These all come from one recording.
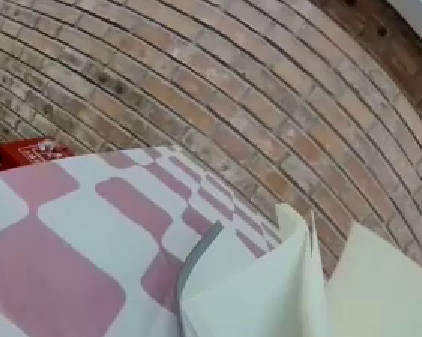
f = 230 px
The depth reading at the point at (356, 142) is 592mm.
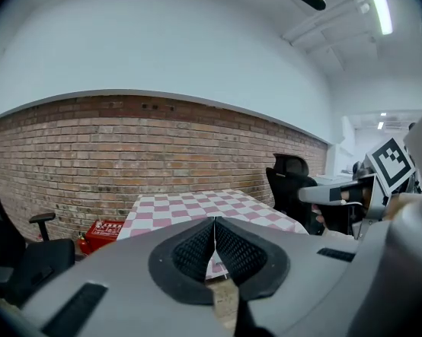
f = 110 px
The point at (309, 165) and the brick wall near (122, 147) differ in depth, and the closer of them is the brick wall near (122, 147).
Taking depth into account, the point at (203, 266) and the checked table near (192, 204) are 625mm apart.
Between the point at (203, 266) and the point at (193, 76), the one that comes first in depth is the point at (203, 266).
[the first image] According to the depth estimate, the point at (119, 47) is 634mm from the camera.
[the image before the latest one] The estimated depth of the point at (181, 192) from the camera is 344mm.
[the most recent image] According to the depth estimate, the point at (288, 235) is 68mm from the camera.
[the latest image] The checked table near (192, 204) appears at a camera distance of 690mm.
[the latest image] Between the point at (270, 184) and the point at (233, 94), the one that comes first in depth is the point at (233, 94).
